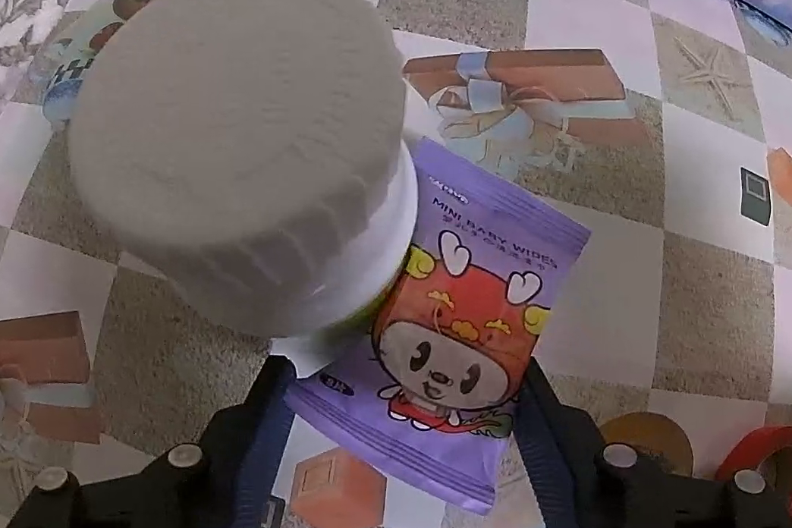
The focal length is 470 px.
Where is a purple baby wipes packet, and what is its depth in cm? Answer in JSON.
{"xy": [422, 398], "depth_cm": 10.7}
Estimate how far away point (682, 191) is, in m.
0.164
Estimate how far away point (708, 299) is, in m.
0.152
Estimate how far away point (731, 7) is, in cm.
20.1
